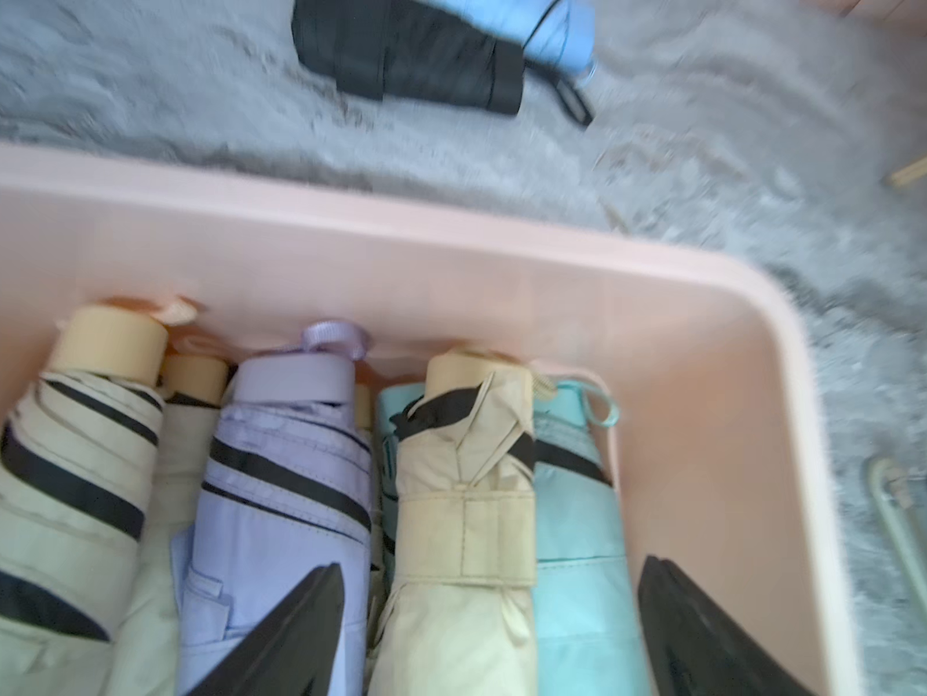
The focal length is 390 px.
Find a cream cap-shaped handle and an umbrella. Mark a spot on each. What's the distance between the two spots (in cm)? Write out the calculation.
Cream cap-shaped handle: at (110, 341), depth ≈ 13.4 cm
Umbrella: at (457, 617), depth ≈ 13.6 cm
Gap across the image ≈ 15.0 cm
Depth gap = 13.6 − 13.4 = 0.2 cm
Total distance = √(gap across the image² + depth gap²) = √(15.0² + 0.2²) = 15.0 cm
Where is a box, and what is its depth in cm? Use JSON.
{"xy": [68, 228], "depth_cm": 10.7}
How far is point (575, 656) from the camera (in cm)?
16.2
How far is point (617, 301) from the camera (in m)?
0.14
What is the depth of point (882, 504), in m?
0.28
